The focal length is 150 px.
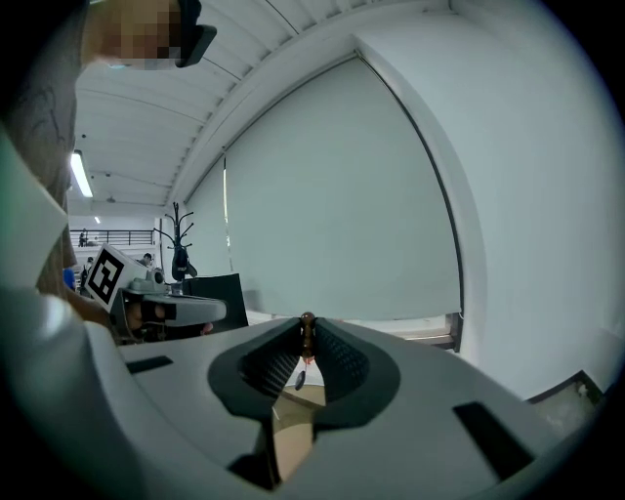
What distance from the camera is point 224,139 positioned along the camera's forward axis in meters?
1.42

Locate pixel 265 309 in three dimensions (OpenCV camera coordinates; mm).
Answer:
(-391, 523, 1173)

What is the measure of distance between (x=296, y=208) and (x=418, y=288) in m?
0.85

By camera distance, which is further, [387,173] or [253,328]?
[387,173]

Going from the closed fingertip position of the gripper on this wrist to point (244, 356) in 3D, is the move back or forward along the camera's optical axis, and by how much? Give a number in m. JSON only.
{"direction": "back", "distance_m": 0.054}

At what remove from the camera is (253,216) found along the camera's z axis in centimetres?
121.0

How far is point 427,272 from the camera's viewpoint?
1.938ft

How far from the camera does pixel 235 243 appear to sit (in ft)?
4.49

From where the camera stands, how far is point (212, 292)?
80.9cm

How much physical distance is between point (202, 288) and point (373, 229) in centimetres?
103.4

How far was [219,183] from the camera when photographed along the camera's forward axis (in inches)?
62.32

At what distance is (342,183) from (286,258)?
61.0 centimetres

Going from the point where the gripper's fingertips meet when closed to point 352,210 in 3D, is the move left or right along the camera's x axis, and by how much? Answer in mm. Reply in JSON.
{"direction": "right", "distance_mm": 229}

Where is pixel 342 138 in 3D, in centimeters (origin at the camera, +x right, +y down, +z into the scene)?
(19.1, -67.1, 77.6)

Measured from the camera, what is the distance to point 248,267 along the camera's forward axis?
4.155ft

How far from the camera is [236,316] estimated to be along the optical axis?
91.6cm

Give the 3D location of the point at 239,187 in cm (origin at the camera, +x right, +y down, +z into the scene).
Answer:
(-70.9, -60.2, 132.7)

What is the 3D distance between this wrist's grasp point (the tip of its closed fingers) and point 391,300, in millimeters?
740

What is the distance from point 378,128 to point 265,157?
2.997ft

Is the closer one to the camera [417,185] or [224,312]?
[224,312]

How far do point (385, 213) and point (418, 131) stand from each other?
0.50 metres

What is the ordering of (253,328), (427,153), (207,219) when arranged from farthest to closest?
(207,219)
(427,153)
(253,328)

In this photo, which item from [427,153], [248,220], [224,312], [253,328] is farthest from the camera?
[248,220]

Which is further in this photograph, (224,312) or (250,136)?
(250,136)

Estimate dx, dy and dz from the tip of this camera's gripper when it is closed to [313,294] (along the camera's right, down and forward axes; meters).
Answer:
(0.025, 0.246, 0.811)

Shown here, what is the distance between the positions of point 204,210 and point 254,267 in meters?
1.41

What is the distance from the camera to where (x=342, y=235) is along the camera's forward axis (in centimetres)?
81.0
